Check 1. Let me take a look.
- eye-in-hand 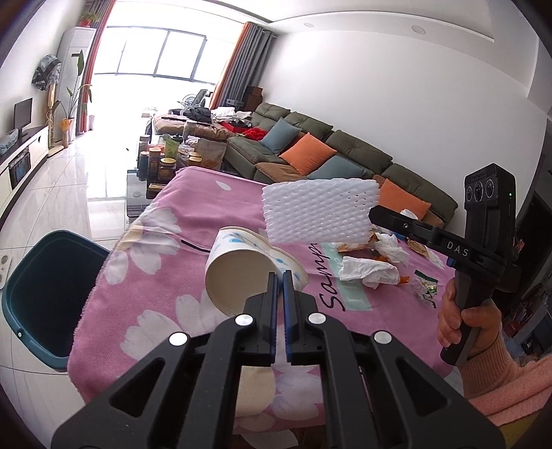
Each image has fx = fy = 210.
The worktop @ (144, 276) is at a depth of 0.2 m.
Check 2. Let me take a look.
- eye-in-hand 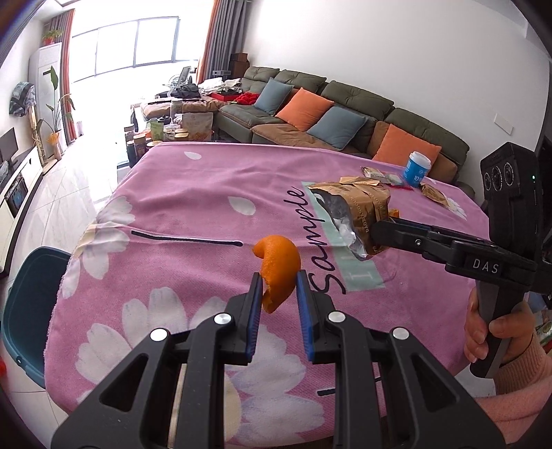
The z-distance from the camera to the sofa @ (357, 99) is 1.5 m.
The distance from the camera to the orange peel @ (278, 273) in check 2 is 0.1 m.
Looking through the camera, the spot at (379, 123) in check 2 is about 1.4 m away.
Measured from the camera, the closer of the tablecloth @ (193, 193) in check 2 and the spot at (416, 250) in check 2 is the spot at (416, 250) in check 2.
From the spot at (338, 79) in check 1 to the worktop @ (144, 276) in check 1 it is 2.7 m.
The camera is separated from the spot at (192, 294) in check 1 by 0.2 m.
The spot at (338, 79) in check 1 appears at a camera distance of 2.1 m.
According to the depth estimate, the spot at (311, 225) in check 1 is 0.2 m from the camera.
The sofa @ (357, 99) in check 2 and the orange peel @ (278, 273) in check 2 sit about 1.9 m from each other.
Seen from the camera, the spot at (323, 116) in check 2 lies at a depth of 1.6 m.
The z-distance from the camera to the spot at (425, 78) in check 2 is 1.1 m.
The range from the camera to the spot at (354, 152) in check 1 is 1.8 m.
